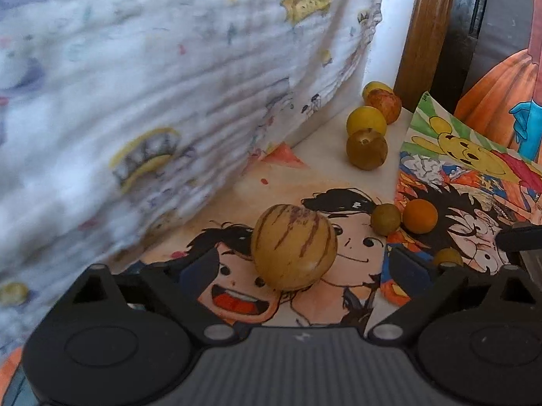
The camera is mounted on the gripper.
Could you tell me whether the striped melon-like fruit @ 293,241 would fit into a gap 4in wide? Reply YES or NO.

YES

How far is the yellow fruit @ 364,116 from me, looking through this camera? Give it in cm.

35.8cm

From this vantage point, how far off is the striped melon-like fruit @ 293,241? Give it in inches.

6.0in

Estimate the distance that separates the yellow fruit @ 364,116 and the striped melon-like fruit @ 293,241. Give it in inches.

9.8in

